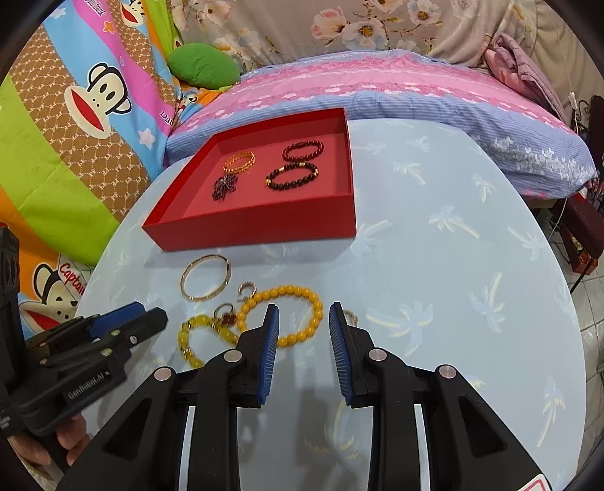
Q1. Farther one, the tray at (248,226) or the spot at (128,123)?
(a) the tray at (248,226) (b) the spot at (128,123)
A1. (b)

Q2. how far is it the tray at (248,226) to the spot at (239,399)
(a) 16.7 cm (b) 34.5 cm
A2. (a)

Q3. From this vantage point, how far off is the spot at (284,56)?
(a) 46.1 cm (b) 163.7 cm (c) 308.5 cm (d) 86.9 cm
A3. (d)

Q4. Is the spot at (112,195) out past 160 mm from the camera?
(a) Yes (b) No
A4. (a)

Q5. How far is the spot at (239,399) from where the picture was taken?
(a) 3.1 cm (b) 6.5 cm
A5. (b)

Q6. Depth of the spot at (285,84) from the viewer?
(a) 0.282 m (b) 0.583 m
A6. (b)

